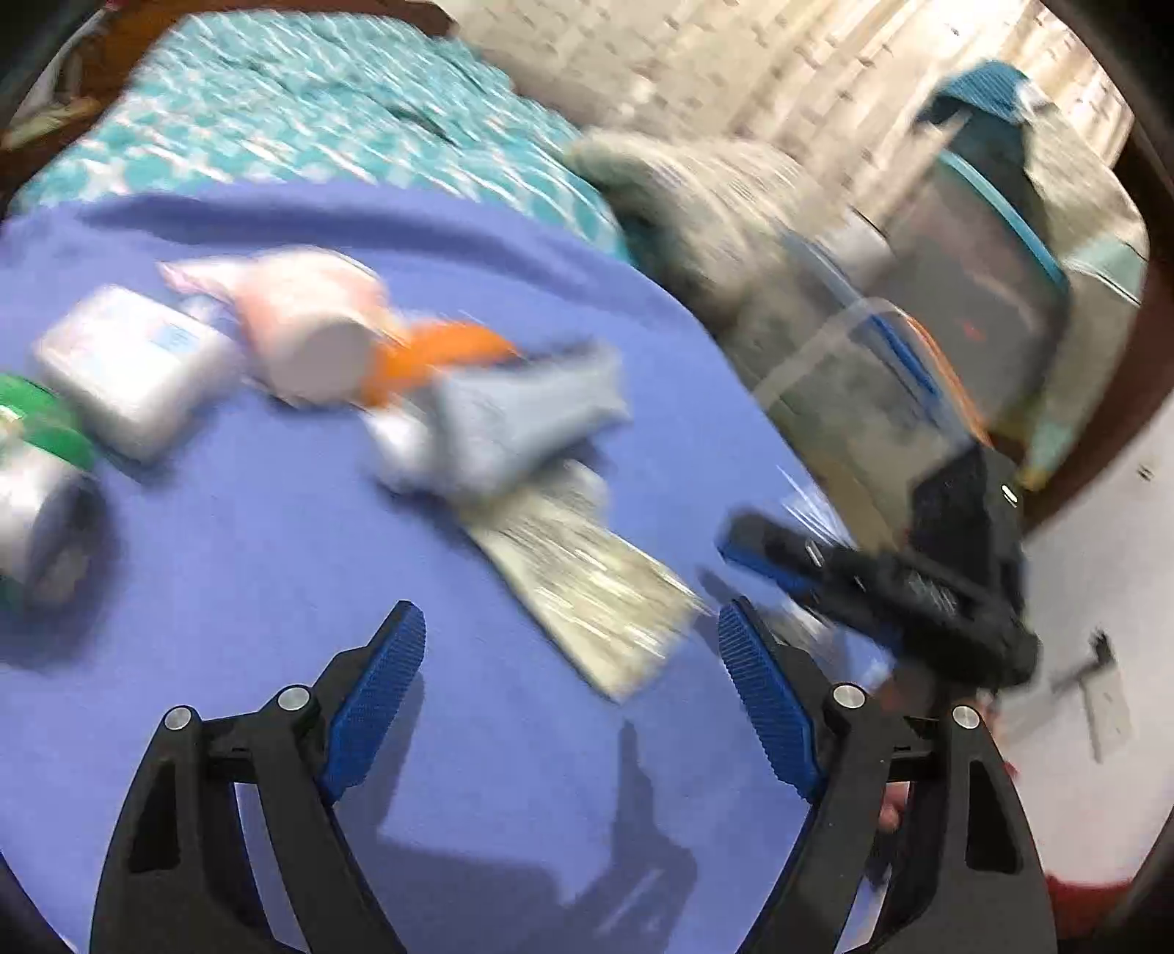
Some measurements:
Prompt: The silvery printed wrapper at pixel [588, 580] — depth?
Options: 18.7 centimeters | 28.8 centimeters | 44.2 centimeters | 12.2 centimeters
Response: 18.7 centimeters

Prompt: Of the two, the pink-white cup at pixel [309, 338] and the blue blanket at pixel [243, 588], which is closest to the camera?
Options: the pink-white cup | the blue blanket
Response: the blue blanket

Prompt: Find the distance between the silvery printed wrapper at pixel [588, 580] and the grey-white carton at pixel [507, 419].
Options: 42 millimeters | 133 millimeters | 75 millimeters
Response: 75 millimeters

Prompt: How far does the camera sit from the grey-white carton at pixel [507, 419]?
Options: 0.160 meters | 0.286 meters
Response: 0.160 meters

